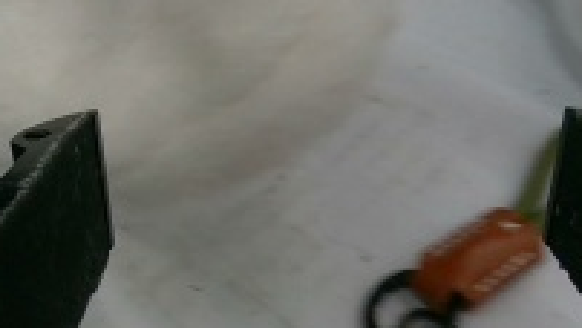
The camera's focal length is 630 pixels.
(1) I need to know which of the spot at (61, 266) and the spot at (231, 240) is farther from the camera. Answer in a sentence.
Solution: The spot at (231, 240) is further.
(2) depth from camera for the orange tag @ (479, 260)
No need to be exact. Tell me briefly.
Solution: Roughly 18cm from the viewpoint.
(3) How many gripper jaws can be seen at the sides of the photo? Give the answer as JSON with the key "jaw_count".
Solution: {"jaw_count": 2}
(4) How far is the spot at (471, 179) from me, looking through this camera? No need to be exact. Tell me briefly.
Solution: About 22cm.
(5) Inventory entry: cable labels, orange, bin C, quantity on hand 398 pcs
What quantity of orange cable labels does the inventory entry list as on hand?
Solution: 398 pcs
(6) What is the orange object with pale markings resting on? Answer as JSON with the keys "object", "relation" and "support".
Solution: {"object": "orange object with pale markings", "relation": "on", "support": "white surface"}
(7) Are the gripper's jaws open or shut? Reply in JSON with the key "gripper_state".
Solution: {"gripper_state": "open"}
